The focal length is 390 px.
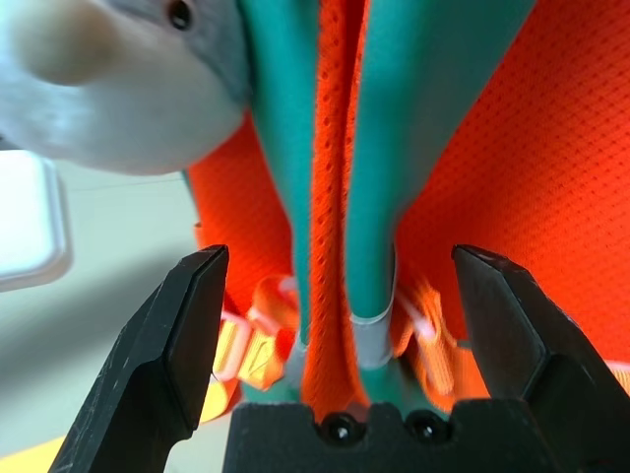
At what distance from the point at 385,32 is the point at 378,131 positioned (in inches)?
0.82

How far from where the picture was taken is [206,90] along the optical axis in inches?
3.81

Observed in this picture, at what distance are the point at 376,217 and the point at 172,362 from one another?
5.9 centimetres

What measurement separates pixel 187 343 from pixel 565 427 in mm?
78

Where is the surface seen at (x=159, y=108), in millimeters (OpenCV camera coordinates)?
(-37, -31, 95)

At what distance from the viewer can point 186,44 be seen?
3.50 inches

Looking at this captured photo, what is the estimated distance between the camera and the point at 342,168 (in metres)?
0.098

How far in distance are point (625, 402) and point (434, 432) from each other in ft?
0.112

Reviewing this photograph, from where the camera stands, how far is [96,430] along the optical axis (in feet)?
0.202

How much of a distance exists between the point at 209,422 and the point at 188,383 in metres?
0.184

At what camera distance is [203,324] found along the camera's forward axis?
9.7 centimetres

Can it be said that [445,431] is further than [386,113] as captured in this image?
No

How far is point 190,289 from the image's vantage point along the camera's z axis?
0.093 m

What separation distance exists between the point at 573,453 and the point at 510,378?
0.018 m

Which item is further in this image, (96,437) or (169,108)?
(169,108)

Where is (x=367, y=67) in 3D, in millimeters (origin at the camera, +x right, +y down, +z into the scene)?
(13, -38, 86)

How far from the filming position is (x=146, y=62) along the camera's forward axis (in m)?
0.087

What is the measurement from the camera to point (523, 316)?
8.3 centimetres

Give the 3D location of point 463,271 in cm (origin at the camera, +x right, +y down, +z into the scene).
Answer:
(4.7, 1.1, 11.8)

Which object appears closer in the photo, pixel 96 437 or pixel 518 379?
pixel 96 437

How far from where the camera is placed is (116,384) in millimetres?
68
